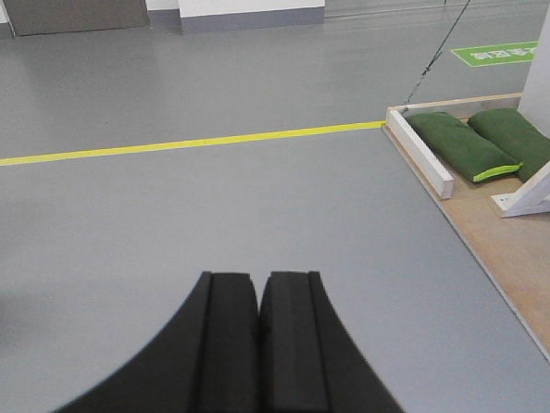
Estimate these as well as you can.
how much further back is the spot at pixel (x=216, y=56) compared to the spot at pixel (x=138, y=113)
Answer in a sentence. -> The spot at pixel (x=216, y=56) sits 0.54 m further back.
Along the viewing direction, how far away is the spot at pixel (x=233, y=221)? Tell me briefly. -> Close to 1.51 m.
Give the range difference of the spot at pixel (x=122, y=265) relative to the spot at pixel (x=196, y=303). Tell me briefly. -> Looks like 1.25 m.
Is the spot at pixel (x=380, y=267) less than 0.94 m out from the lens? Write 1 for yes and 0 for no. -> 0
If I drew a straight line from the spot at pixel (x=380, y=267) to the spot at pixel (x=216, y=56), how long would it be? Answer in a sentence. -> My estimate is 1.89 m.
What's the depth to the spot at pixel (x=536, y=377)? Answer in a sentence. -> It's roughly 1.06 m from the lens.
What's the straight distance from the spot at pixel (x=196, y=303) over to the spot at pixel (x=233, y=221)? Answer in a sentence. -> The distance is about 1.39 m.
I'm wondering how far the spot at pixel (x=536, y=377) is from the spot at pixel (x=138, y=113). Tell me briefly. -> About 1.87 m, straight-line.
